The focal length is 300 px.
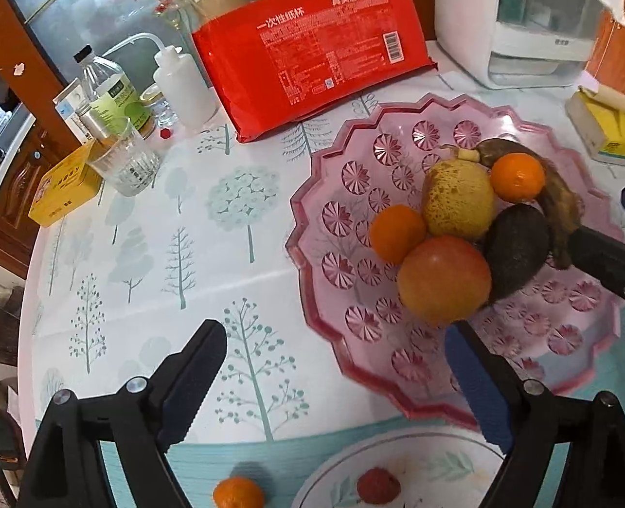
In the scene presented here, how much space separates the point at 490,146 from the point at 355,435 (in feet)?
0.878

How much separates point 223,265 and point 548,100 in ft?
1.654

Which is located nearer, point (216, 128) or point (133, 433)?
point (133, 433)

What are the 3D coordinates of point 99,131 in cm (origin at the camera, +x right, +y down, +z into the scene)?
(-36.7, -20.2, 38.2)

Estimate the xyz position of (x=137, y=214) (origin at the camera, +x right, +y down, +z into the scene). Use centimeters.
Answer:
(-23.2, -4.9, 34.6)

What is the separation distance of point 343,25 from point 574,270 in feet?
1.131

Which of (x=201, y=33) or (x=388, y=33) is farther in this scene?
(x=388, y=33)

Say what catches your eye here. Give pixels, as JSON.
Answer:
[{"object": "round mat", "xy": [396, 502]}]

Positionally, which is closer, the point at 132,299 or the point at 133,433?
the point at 133,433

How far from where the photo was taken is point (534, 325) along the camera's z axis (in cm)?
18.4

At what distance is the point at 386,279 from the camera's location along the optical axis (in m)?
0.232

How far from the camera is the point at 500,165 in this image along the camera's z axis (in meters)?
0.188

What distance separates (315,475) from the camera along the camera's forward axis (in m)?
0.193

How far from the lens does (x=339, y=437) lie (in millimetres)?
204

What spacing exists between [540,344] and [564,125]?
0.329m

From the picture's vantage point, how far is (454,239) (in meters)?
0.190

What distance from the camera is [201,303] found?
0.900ft

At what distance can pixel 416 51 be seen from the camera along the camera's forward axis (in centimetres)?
31.4
